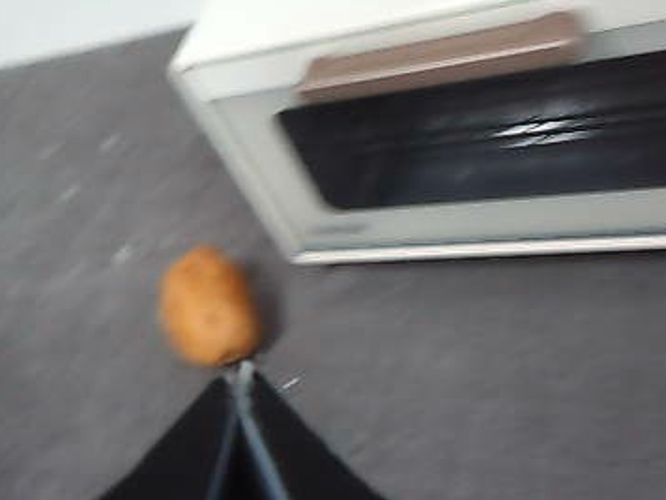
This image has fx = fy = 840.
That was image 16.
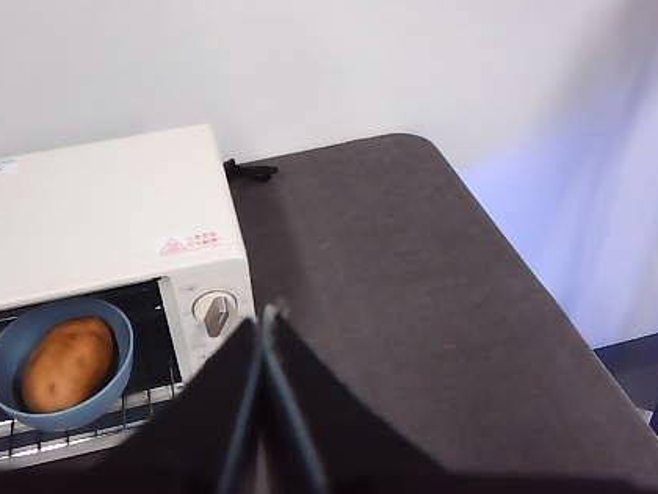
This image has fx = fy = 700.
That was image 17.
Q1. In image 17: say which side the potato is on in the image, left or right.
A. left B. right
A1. A.

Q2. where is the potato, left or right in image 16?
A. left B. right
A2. A.

